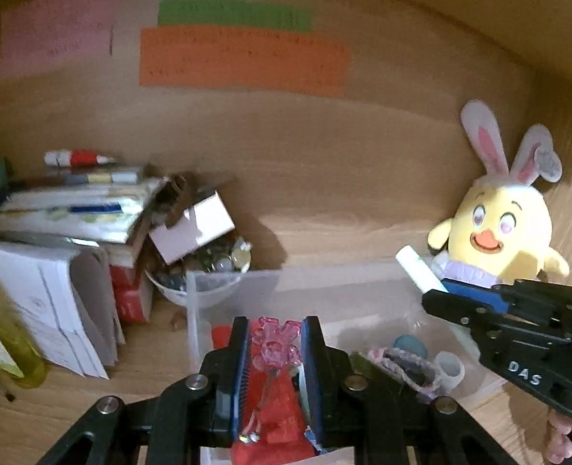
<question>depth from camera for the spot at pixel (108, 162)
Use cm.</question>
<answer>25.2 cm</answer>
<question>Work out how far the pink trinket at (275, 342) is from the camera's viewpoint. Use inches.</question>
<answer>4.9 in</answer>
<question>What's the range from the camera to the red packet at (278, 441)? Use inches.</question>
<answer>6.4 in</answer>
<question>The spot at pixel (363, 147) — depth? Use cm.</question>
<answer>32.6 cm</answer>
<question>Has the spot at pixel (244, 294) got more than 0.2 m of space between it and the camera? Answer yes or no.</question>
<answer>Yes</answer>
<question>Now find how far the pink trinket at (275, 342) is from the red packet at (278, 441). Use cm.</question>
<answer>9.7 cm</answer>
